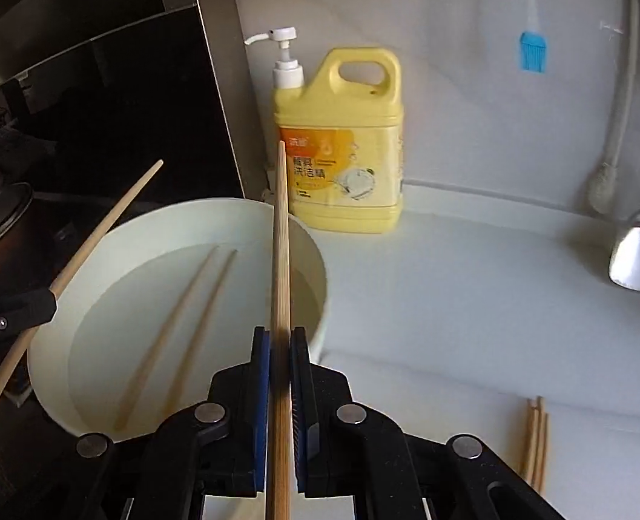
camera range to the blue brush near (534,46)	26.0 centimeters
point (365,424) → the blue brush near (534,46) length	35.1 centimeters
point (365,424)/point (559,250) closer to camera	point (365,424)
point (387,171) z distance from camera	39.0 centimeters
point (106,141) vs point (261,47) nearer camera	point (261,47)
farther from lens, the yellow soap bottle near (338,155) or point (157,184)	point (157,184)
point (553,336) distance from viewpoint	31.3 centimeters
